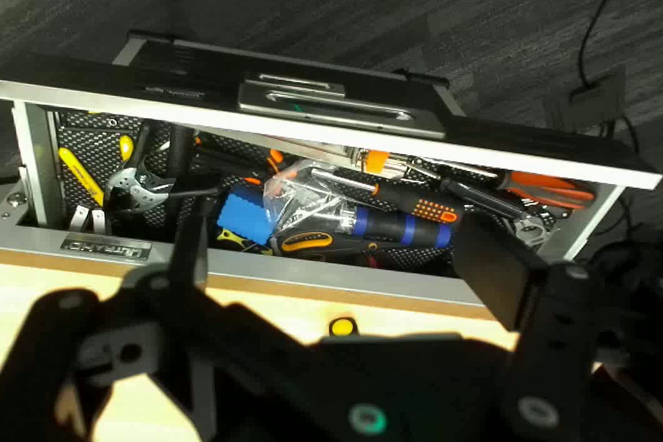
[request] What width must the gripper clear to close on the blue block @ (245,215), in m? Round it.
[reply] My estimate is 0.06 m.
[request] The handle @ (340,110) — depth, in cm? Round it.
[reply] Somewhere near 47 cm.
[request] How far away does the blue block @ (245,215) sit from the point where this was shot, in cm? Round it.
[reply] Roughly 55 cm.
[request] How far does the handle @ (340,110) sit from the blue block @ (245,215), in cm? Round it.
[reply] Somewhere around 17 cm.
